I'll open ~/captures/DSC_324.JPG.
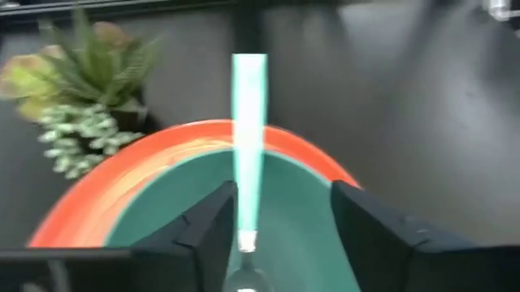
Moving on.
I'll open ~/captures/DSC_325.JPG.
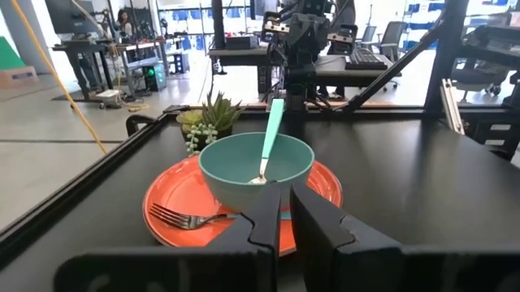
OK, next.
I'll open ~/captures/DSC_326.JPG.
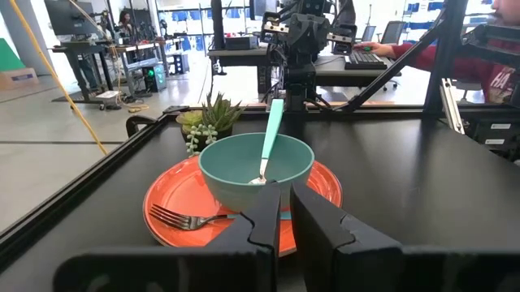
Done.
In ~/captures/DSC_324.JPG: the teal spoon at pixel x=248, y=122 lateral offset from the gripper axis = left by 19 millimeters
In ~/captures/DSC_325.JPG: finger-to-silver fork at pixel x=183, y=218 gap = 252 millimeters
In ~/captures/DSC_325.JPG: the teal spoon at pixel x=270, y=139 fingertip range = 288 millimeters
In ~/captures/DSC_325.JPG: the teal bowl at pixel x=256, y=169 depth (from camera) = 415 millimeters
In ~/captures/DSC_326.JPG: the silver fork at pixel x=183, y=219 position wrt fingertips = left by 109 millimeters; down by 139 millimeters; forward by 179 millimeters
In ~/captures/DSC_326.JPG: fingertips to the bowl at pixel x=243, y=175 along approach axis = 272 millimeters
